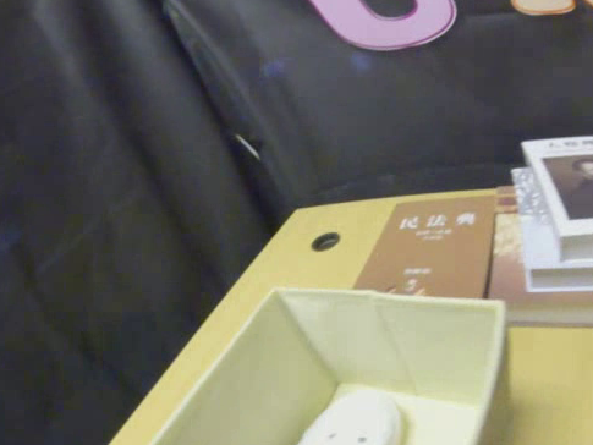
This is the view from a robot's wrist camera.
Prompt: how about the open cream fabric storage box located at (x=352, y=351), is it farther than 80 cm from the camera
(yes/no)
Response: No.

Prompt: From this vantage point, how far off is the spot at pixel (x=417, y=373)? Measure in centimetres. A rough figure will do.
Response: 30 cm.

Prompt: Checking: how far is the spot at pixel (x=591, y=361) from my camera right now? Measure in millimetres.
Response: 292 mm.

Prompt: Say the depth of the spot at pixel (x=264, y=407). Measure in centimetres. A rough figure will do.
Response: 30 cm.

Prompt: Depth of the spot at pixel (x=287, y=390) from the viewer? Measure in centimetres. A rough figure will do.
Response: 32 cm.

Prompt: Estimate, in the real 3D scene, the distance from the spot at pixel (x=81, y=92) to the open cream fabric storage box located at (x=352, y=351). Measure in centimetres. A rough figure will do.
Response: 75 cm.

